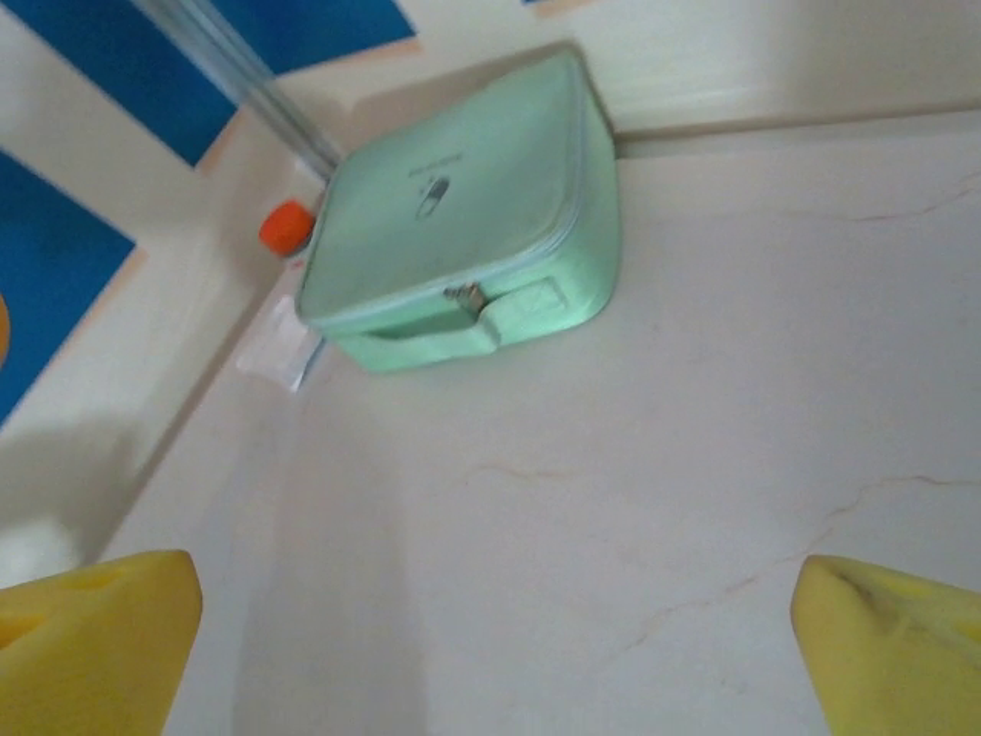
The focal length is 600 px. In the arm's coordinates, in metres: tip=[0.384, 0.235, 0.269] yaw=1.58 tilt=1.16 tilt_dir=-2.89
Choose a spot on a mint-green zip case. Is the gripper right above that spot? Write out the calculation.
Mint-green zip case: at (462, 247)
Where the gripper would land: (762, 730)
Error right in the image ≈ -0.115 m
Error up in the image ≈ 0.288 m
Image right, in the arm's axes = (cos(yaw), sin(yaw)) = (cos(1.58), sin(1.58)) = (-0.009, 1.000)
Image up, in the arm's axes = (-sin(yaw), cos(yaw)) = (-1.000, -0.009)
Move = error right × image right + error up × image up = -0.115 × (-0.009, 1.000) + 0.288 × (-1.000, -0.009) = (-0.287, -0.118) m
New position = tip + move = (0.384, 0.235) + (-0.287, -0.118) = (0.097, 0.117) m
Length of the move = √((-0.287)² + (-0.118)²) = 0.310 m
Lined up (within 0.02 m)? 0.310 ≥ 0.02, so no
